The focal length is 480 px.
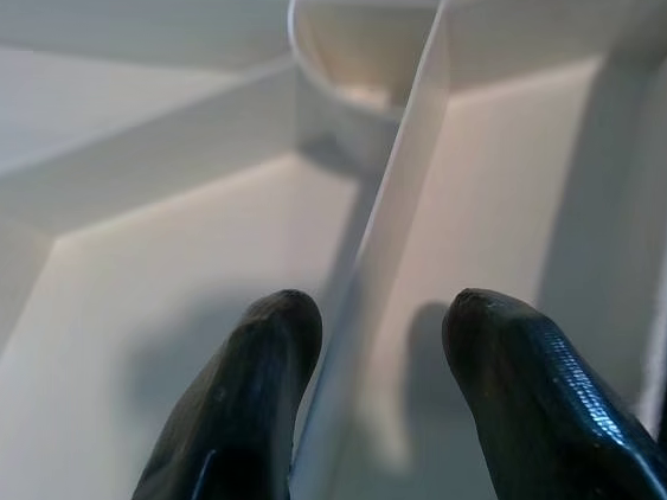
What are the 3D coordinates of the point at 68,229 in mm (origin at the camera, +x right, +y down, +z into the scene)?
(-96, -7, 176)

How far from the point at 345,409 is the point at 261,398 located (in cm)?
4.6

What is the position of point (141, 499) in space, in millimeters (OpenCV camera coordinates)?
(-24, 32, 60)

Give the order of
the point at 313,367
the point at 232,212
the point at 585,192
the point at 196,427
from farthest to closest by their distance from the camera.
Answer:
the point at 232,212 > the point at 585,192 > the point at 313,367 > the point at 196,427

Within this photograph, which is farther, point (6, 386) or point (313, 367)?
point (6, 386)

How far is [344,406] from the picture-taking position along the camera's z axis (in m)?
0.107

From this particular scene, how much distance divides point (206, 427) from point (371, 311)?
0.190ft

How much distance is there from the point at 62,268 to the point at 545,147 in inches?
6.48

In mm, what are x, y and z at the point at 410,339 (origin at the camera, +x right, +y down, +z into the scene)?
(19, 22, 117)

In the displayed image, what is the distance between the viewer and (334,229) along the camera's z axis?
0.147 m

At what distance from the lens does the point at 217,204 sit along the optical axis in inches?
6.54

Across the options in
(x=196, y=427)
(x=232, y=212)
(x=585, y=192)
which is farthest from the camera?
(x=232, y=212)

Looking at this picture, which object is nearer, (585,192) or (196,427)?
(196,427)

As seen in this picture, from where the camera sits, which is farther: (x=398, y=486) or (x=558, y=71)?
(x=558, y=71)

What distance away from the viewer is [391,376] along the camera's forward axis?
0.380 ft

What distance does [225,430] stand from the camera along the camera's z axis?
6.0 cm

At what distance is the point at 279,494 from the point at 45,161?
0.155 metres

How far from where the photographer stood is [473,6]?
5.08 inches

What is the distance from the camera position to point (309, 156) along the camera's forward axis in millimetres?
164

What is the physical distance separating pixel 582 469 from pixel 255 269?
0.111 meters

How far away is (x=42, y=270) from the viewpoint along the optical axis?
17.5cm

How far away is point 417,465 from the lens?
0.107 metres
